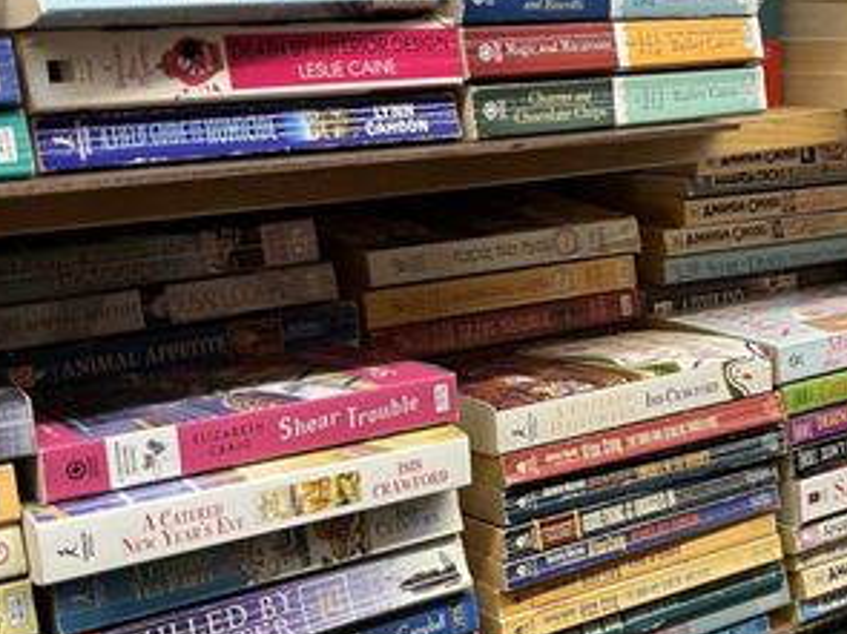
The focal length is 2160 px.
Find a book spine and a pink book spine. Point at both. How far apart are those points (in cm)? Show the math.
Book spine: pixel (242, 506), depth ≈ 83.3 cm
Pink book spine: pixel (242, 431), depth ≈ 84.5 cm
Difference in the image plane ≈ 2.9 cm
Depth difference = 84.5 − 83.3 = 1.2 cm
Distance = √(difference in the image plane² + depth difference²) = √(2.9² + 1.2²) = 3.1 cm
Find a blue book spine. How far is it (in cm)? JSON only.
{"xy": [236, 133], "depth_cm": 83.0}
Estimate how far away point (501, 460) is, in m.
0.933
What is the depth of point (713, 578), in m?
1.006
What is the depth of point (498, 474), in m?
0.934
